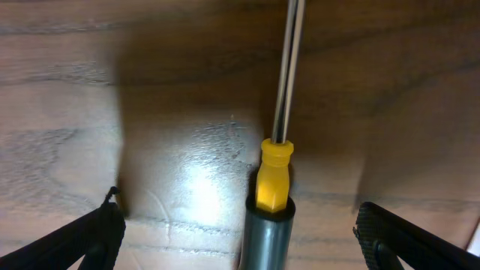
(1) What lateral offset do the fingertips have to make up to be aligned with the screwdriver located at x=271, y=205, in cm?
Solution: 1.2 centimetres to the right
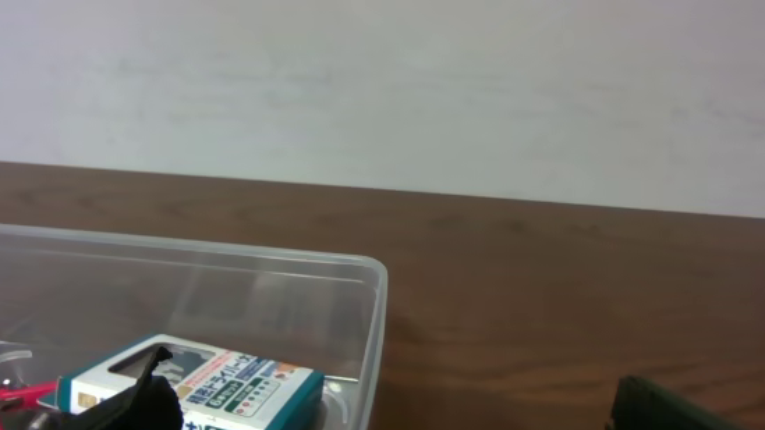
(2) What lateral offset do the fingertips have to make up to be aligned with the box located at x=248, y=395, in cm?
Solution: 8.2 centimetres to the left
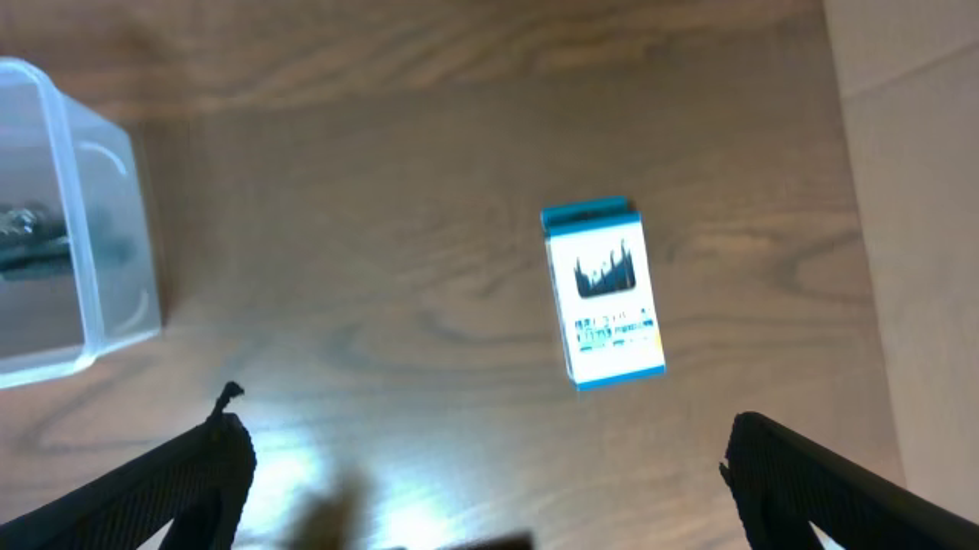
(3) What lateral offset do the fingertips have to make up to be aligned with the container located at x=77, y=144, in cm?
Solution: 25.1 centimetres to the left
